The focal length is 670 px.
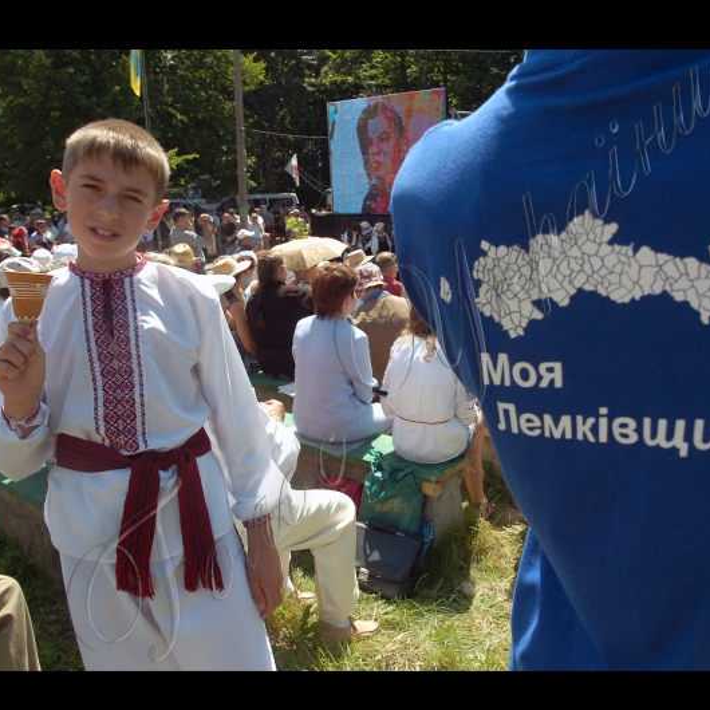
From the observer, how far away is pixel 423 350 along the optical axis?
12.0 ft

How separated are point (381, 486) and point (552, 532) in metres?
2.80

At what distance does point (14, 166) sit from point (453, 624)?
9928 mm

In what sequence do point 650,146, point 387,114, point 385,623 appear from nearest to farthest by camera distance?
point 650,146 → point 385,623 → point 387,114

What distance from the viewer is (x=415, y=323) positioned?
3.72m

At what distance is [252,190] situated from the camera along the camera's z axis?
90.6 feet

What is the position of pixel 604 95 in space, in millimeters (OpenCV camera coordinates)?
(257, -266, 673)

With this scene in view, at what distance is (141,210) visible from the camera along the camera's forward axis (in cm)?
151

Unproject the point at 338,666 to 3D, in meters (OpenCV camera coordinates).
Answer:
(-0.07, 1.29, 2.75)

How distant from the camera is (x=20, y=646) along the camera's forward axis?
2.09m

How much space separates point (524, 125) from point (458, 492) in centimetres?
330

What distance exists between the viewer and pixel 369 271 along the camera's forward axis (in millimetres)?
5245

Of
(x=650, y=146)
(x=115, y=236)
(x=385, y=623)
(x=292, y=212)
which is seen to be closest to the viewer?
(x=650, y=146)

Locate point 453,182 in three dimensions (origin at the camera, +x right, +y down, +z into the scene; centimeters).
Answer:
(12, -20, 79)

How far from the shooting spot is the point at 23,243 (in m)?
12.7

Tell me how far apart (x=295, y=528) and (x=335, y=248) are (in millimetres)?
5046

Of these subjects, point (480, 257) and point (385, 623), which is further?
point (385, 623)

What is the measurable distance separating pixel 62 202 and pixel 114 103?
5.99 m

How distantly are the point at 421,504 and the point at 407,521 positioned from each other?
117 mm

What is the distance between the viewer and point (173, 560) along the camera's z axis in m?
1.56

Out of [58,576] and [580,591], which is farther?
[58,576]

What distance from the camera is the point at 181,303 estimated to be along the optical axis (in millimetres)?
1595
